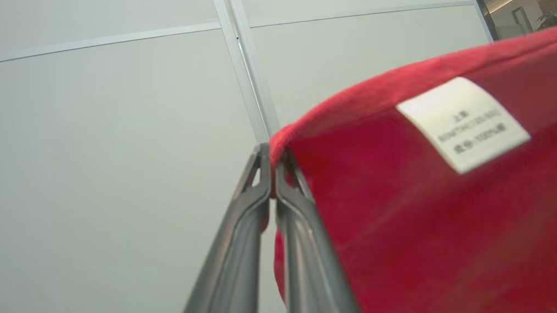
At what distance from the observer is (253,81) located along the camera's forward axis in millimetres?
657

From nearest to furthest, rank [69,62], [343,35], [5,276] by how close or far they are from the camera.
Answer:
1. [5,276]
2. [69,62]
3. [343,35]

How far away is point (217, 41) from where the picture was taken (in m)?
0.63

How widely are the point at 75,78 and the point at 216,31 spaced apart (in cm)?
32.7

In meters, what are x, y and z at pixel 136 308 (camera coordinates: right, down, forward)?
(-0.269, 0.290, 0.505)

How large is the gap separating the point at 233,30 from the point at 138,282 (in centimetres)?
60.2

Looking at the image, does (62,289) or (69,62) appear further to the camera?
(69,62)

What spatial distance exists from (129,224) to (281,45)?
1.810 feet

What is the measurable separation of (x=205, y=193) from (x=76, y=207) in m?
0.24

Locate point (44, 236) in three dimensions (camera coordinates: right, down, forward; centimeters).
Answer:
(-42.7, 14.8, 46.5)

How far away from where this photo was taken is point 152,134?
557 millimetres

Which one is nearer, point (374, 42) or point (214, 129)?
point (214, 129)

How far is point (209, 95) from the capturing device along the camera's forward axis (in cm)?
61.2

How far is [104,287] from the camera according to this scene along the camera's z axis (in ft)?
1.61

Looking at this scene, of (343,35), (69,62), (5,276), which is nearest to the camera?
(5,276)

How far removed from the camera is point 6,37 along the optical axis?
18.63 inches

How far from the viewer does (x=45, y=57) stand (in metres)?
0.50

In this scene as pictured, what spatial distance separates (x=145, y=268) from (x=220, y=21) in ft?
1.91

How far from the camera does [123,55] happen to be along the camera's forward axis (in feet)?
1.81

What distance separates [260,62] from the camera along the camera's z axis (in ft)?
2.19

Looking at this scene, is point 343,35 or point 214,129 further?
point 343,35

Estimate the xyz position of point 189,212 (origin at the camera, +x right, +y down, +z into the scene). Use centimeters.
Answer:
(-18.6, 11.7, 56.4)

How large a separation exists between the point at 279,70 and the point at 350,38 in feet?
0.84
